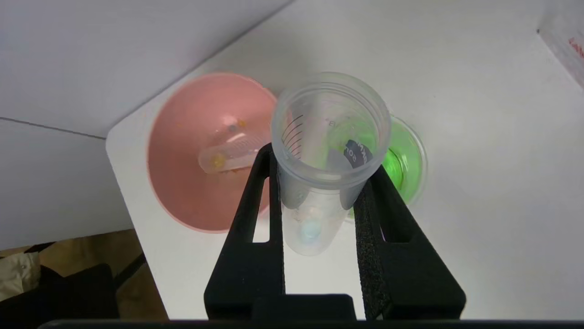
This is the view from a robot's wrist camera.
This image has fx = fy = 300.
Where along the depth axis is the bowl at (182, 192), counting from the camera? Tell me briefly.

From the viewpoint of this photo, the bowl at (182, 192) is 31.2 cm away.

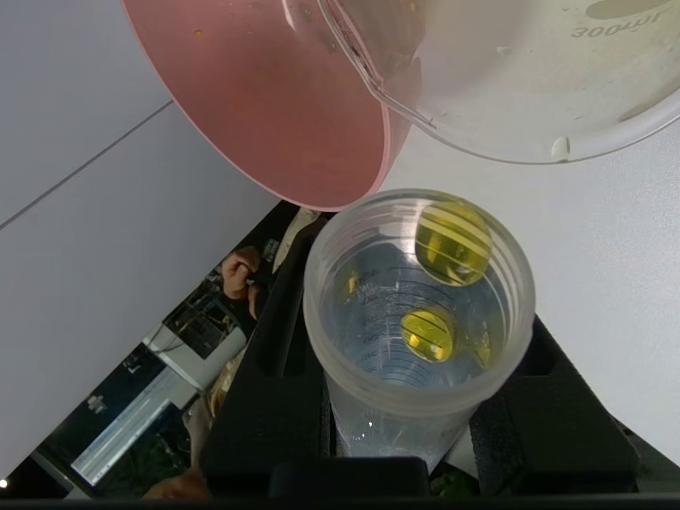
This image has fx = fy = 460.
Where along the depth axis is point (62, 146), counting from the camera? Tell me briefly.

From the viewpoint of this photo, point (62, 146) is 32.4 cm away.

